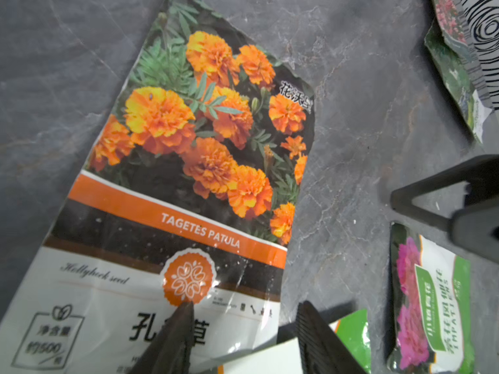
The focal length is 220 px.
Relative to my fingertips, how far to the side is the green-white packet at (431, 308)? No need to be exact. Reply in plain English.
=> Centering the tool tip on the green-white packet at (431, 308) calls for a sideways translation of 164 millimeters right.
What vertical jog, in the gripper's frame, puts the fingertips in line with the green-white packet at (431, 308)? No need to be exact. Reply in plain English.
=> The gripper's vertical error to the green-white packet at (431, 308), expressed in its own frame, is 88 millimeters down.
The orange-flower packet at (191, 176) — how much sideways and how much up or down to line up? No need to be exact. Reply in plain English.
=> The sideways and vertical offset from the gripper's axis to the orange-flower packet at (191, 176) is 25 millimeters left and 44 millimeters up.
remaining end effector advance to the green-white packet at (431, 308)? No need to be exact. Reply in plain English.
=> Only counting the approach direction, the green-white packet at (431, 308) is forward of the fingertip plane by 61 millimeters.
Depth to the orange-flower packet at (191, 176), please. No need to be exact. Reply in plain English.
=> From the lens, the orange-flower packet at (191, 176) is about 106 millimeters away.
